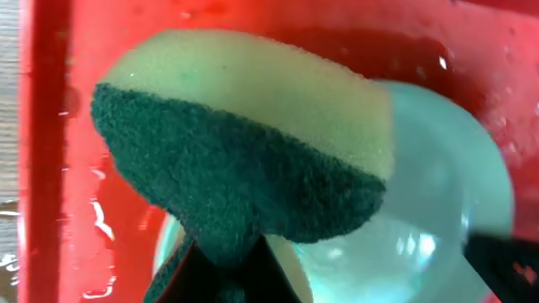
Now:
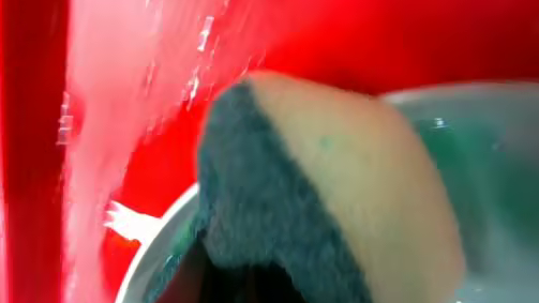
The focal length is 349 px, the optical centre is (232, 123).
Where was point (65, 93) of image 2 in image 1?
[66, 75]
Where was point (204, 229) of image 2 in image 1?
on the gripper
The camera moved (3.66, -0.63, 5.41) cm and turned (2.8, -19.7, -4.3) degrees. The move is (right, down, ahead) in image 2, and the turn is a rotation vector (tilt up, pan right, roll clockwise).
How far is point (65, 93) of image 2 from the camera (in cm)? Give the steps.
Match in image 1: (66, 75)
Lens distortion: small
Without the rotation = (66, 75) rotated by (-2.8, 19.7, 4.3) degrees = (200, 89)
Parallax in x = 200 - 65 = 135 px
Pixels from centre = 200 - 232 = -32 px
Depth = (focal length * move right - pixels from centre * move ahead) / parallax = (349 * 3.66 - (-32) * 5.41) / 135 = (1277.34 - (-173.12)) / 135 = 1450.46 / 135 = 10.7 cm
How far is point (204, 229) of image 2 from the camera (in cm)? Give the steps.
Match in image 1: it moves with the camera, so can't triangulate
Depth by eye ~ 7.9 cm
